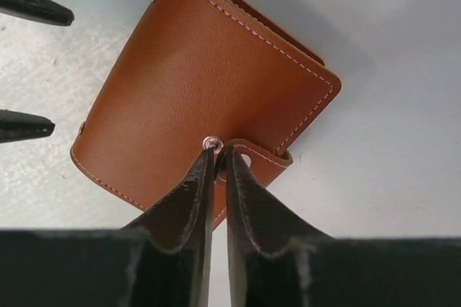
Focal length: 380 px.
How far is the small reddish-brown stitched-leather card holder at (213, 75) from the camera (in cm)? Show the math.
True span ≈ 8.3 cm
Edges: (119, 56), (286, 167)
Apparent span = √((286 - 119)² + (167 - 56)²) = 201 px
Depth = focal length · true span / apparent span = 380 · 8.3 / 201 = 15.7 cm
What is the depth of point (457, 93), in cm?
16.0
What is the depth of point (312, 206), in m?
0.20
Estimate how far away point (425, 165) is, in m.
0.18
